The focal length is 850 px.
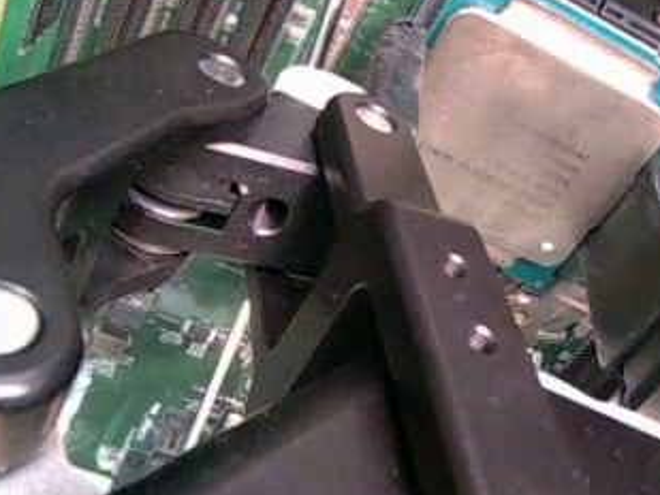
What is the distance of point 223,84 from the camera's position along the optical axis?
0.341ft

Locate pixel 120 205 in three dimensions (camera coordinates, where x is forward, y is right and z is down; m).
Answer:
(0.102, -0.024, -0.005)

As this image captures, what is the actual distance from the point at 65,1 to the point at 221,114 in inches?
2.13

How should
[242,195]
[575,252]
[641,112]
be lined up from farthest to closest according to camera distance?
[575,252] → [641,112] → [242,195]

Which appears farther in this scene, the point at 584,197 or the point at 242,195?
the point at 584,197

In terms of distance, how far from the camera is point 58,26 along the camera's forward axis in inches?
5.63

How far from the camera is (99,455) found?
227 mm

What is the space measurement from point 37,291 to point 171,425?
153mm

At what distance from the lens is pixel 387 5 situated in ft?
0.454

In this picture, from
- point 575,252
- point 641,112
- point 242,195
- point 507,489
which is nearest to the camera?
point 507,489

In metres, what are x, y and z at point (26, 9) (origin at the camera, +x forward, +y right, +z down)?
(0.123, -0.042, -0.033)

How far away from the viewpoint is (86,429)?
0.220 metres

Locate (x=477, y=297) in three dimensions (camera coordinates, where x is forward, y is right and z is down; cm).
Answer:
(8.2, 1.4, 0.5)

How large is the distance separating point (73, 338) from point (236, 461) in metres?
0.015

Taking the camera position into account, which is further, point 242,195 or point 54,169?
point 242,195

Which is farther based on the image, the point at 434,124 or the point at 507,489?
the point at 434,124

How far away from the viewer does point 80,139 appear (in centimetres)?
8.5

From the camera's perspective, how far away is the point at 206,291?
18.6cm

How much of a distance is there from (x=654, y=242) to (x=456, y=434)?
75 millimetres

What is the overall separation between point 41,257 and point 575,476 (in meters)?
0.046

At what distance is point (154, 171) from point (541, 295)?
0.309 feet

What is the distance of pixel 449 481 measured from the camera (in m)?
0.064

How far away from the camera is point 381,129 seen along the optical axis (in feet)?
0.351
